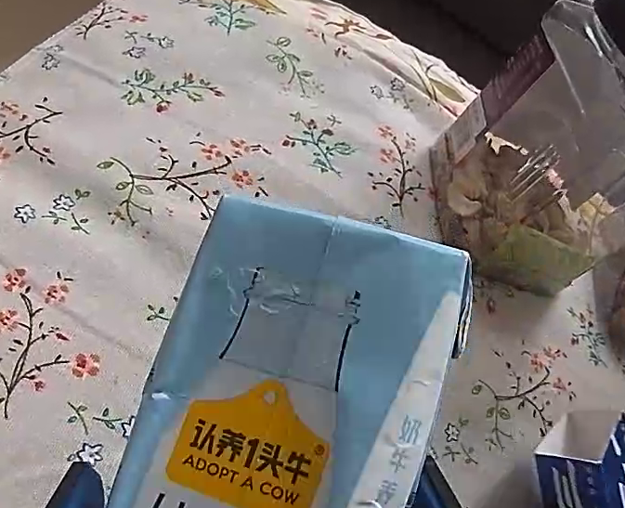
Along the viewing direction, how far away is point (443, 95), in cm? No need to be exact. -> 36 centimeters.
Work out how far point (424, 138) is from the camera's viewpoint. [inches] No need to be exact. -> 14 inches.
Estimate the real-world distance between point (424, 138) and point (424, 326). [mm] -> 268 millimeters.
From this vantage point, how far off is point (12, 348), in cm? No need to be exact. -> 19 centimeters.
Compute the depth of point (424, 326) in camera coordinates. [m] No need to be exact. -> 0.10 meters.
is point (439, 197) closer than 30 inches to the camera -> Yes.
